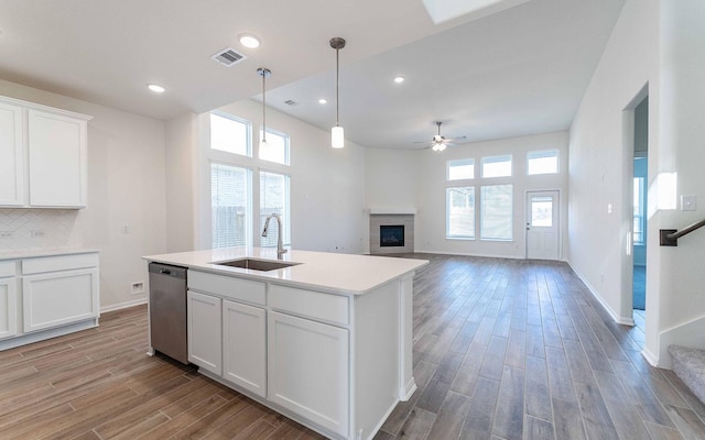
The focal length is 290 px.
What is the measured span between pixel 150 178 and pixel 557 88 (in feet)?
21.8

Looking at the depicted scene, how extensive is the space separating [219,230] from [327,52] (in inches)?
129

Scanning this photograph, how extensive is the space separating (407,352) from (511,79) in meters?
4.46

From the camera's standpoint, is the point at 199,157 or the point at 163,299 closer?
the point at 163,299

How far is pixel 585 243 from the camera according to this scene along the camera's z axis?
510cm

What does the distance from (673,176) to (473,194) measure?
6.45m

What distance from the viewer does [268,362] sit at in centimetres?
185

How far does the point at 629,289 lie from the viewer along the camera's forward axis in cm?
323

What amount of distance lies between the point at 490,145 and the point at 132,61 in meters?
8.19

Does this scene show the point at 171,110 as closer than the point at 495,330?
No

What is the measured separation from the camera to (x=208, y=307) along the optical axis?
2182mm

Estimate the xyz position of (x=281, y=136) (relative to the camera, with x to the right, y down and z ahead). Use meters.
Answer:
(-1.48, -1.73, 6.11)

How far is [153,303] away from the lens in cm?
265

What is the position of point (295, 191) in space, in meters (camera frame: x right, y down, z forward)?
(-1.23, -0.61, 6.38)

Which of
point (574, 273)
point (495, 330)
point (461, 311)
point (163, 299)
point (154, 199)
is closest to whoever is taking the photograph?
point (163, 299)

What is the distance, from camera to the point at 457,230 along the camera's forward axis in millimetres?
8914

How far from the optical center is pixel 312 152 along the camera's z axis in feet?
22.6

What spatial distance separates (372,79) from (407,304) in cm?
367

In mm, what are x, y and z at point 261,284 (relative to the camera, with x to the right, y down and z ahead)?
(-580, 411, 1870)

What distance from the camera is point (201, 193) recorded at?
4258mm

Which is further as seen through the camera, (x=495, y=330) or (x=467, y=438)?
(x=495, y=330)

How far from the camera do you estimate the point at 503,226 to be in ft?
27.1

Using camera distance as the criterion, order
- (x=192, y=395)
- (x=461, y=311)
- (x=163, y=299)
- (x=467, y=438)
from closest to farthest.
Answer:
1. (x=467, y=438)
2. (x=192, y=395)
3. (x=163, y=299)
4. (x=461, y=311)
